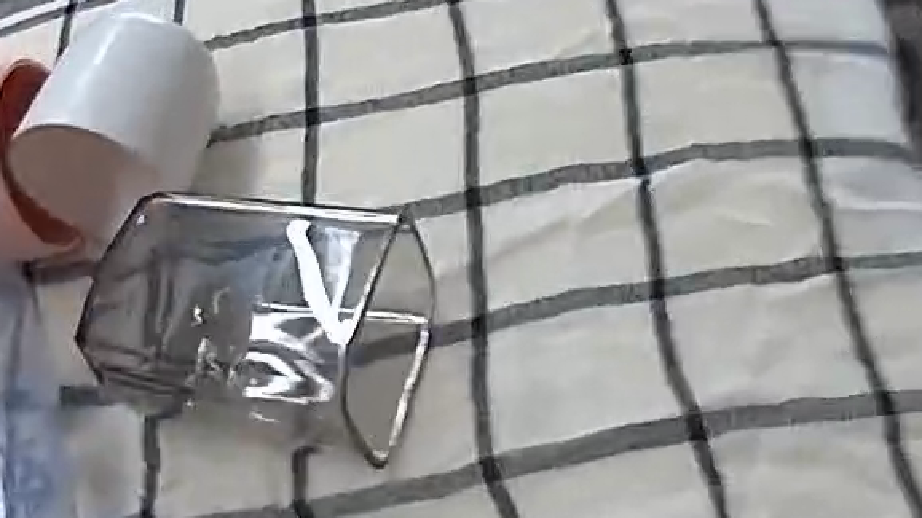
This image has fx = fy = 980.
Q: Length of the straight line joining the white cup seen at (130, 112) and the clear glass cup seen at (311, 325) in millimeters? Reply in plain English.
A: Around 112 mm.
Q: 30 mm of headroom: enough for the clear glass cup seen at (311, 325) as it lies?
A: Nope
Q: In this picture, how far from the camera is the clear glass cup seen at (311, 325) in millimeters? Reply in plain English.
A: The camera is 261 mm from the clear glass cup seen at (311, 325).
